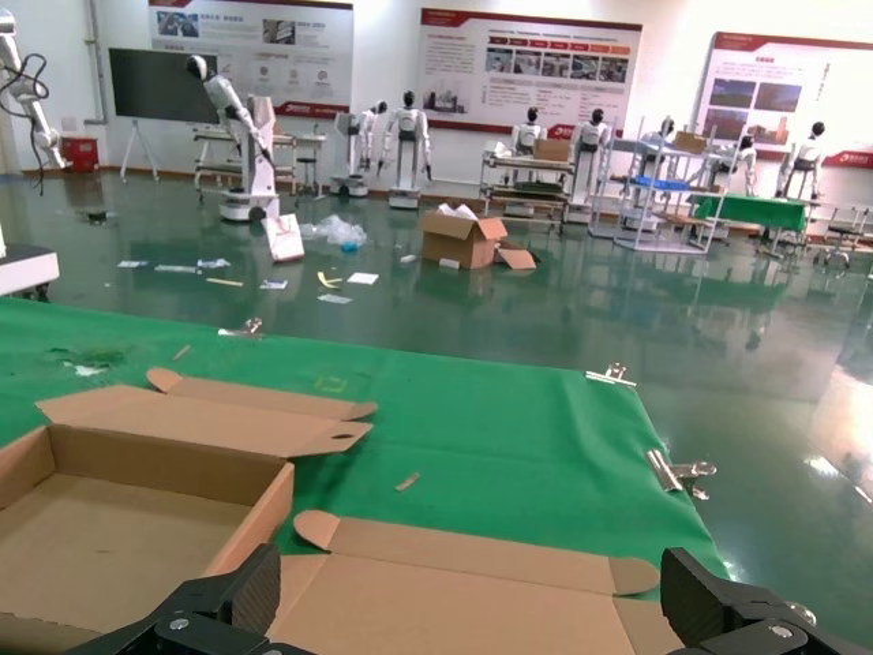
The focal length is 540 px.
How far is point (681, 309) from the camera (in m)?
3.972
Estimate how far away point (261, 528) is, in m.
0.418
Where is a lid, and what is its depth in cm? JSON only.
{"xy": [128, 410], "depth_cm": 57.1}
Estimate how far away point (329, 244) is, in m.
4.954
